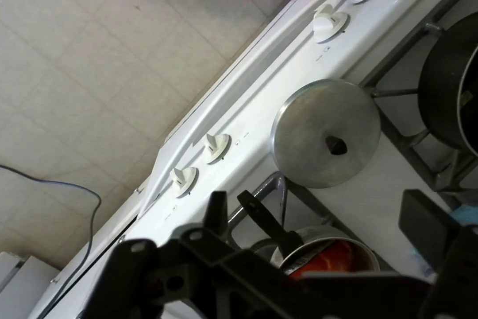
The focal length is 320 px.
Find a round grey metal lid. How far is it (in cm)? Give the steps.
Location: (326, 125)
Endpoints: (300, 184), (350, 83)
Size in the image = sqrt((350 - 300)^2 + (184 - 83)^2) = 113 px
Real size ≈ 15.1 cm
Depth = focal length * real size / size in the image = 320 * 15.1 / 113 = 42.8 cm
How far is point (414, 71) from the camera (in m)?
0.464
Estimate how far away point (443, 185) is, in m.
0.516
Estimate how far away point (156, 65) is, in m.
1.263
